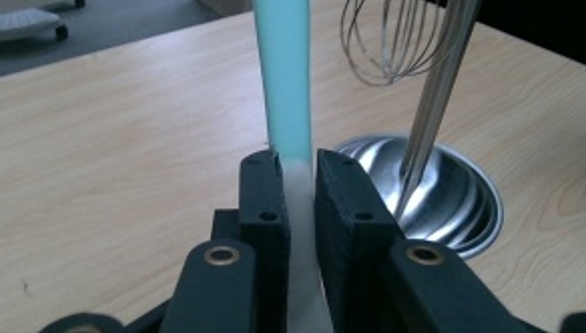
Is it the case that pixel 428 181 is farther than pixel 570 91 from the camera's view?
No

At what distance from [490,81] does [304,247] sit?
488 mm

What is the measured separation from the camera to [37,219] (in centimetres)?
31.8

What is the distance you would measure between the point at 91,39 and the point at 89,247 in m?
1.705

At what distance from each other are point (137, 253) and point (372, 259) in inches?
10.35

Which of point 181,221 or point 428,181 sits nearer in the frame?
point 181,221

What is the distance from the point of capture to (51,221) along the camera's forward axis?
12.53 inches

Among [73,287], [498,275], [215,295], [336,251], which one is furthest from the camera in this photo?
[498,275]

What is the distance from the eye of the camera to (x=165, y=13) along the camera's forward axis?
1.967 m

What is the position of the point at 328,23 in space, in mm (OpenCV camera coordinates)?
(47, -200, 610)

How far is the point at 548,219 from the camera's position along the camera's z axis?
36.0cm

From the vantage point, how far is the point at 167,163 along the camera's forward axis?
376mm

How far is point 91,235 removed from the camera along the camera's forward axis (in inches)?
12.28

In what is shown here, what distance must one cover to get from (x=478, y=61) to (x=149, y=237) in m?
0.445

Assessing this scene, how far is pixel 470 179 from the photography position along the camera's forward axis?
381 millimetres

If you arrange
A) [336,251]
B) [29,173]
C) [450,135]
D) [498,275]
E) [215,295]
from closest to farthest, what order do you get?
1. [215,295]
2. [336,251]
3. [498,275]
4. [29,173]
5. [450,135]

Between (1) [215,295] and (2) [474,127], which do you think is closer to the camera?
(1) [215,295]

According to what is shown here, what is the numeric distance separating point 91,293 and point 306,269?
235 millimetres

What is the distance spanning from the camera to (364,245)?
7.6 cm

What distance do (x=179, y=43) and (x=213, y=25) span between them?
6.7 cm

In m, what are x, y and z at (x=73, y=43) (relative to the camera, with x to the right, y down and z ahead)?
(-0.905, -0.509, 1.704)

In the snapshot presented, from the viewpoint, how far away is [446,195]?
1.190ft

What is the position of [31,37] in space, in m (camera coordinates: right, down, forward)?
(-1.102, -0.546, 1.722)
